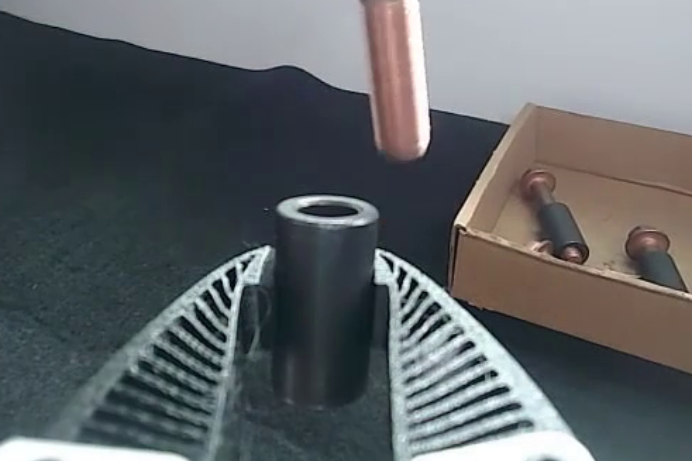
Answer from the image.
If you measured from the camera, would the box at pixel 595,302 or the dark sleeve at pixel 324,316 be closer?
dark sleeve
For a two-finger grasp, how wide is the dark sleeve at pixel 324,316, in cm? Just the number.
1.9
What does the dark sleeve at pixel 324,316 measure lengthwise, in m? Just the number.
0.041
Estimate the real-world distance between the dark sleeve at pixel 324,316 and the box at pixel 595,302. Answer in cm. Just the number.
18.5
